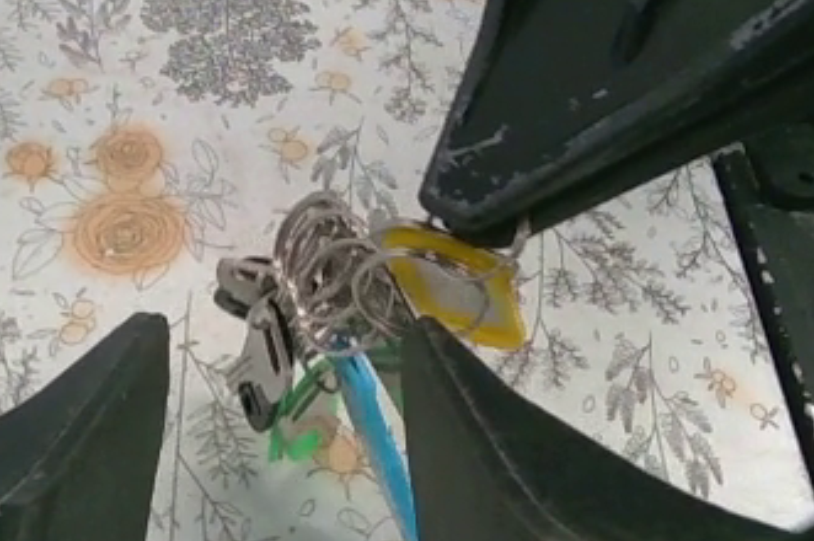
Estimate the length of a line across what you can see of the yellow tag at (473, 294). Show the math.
True size ≈ 2.5 cm
Edges: (388, 259), (520, 313)
Size in pixels = √((520 - 388)² + (313 - 259)²) = 143 px
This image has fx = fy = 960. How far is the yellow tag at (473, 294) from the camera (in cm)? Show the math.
Depth = focal length × true size / size in pixels = 960 × 2.5 / 143 = 16.8 cm
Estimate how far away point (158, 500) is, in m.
0.289
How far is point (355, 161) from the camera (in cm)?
38.9
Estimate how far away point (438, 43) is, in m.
0.443
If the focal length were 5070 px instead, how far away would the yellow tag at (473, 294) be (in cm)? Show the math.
Depth = focal length × true size / size in pixels = 5070 × 2.5 / 143 = 88.6 cm
